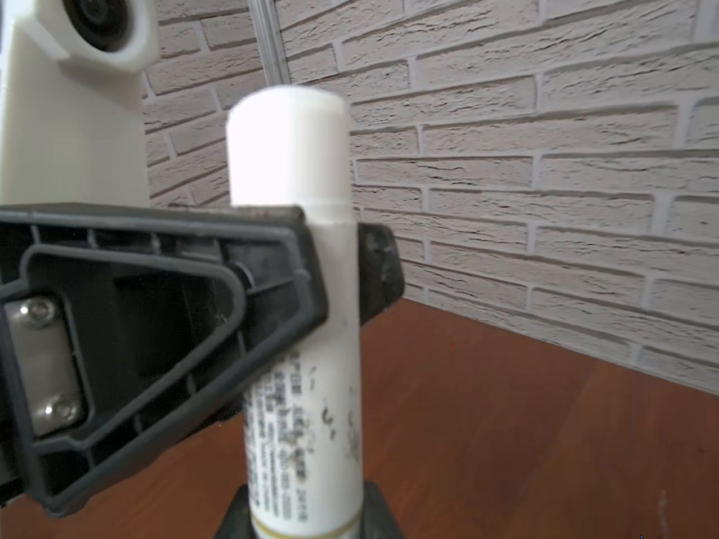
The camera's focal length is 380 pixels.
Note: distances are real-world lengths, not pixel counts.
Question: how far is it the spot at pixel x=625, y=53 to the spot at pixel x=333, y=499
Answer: 53.4 centimeters

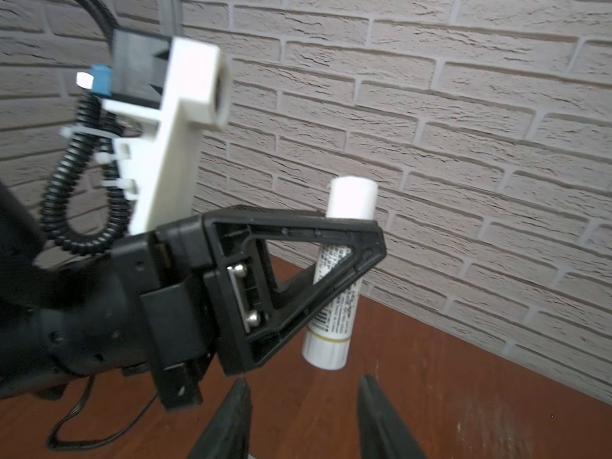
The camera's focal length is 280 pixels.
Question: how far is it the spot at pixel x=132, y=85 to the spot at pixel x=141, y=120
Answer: 1.4 centimeters

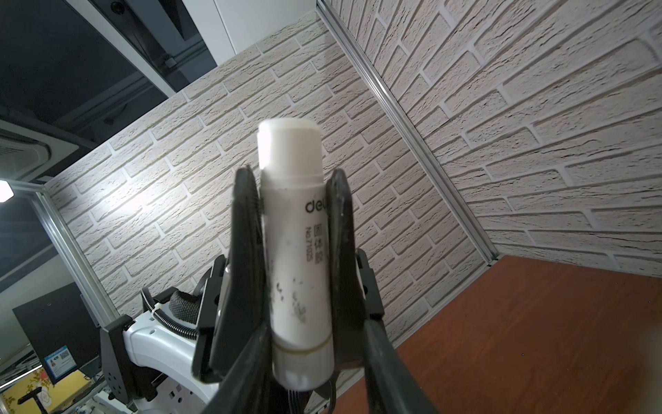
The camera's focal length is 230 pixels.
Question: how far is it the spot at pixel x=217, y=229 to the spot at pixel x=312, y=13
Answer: 73.9 centimeters

